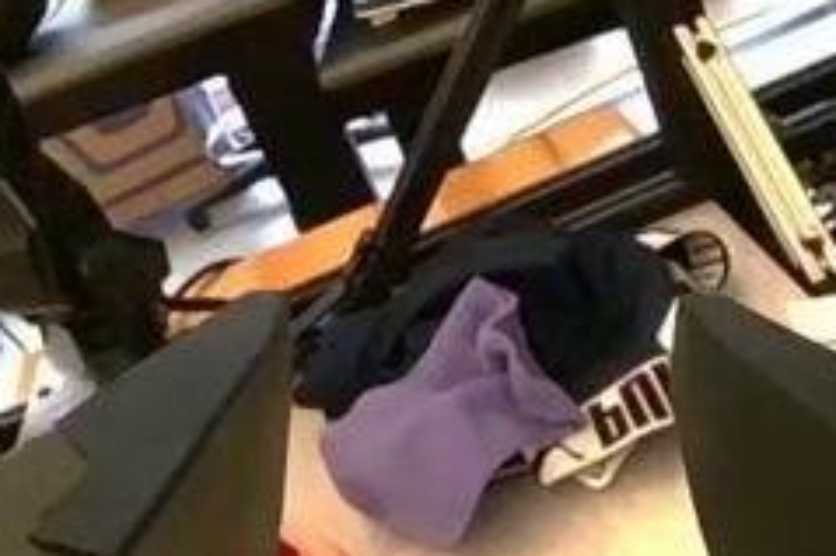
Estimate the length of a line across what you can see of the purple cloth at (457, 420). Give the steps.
Actual size: about 9.8 cm
Opposite edges: (367, 512), (527, 351)
Size in pixels = sqrt((527 - 367)^2 + (512 - 351)^2) = 227 px
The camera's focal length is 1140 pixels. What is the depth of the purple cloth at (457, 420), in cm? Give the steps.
Distance = focal length * actual size / size in pixels = 1140 * 9.8 / 227 = 49.2 cm
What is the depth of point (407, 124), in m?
0.91
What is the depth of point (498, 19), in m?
0.60
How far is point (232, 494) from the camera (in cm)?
8.3
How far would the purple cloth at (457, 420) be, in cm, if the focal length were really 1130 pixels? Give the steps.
Distance = focal length * actual size / size in pixels = 1130 * 9.8 / 227 = 48.8 cm
